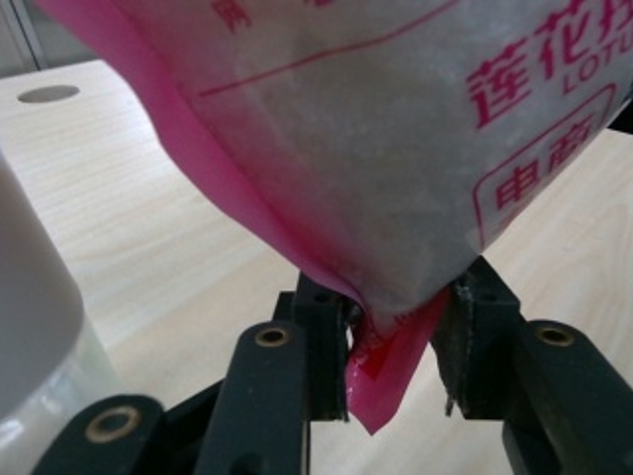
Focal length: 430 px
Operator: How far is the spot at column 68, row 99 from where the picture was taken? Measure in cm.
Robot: 38.9 cm
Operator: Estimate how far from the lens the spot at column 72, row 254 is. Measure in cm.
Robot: 21.6 cm
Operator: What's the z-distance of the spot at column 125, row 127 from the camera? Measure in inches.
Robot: 13.3 in
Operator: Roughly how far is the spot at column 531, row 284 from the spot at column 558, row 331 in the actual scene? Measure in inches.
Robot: 5.3 in
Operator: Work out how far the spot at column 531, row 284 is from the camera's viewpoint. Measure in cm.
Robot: 18.7 cm
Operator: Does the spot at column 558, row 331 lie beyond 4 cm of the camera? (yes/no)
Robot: Yes
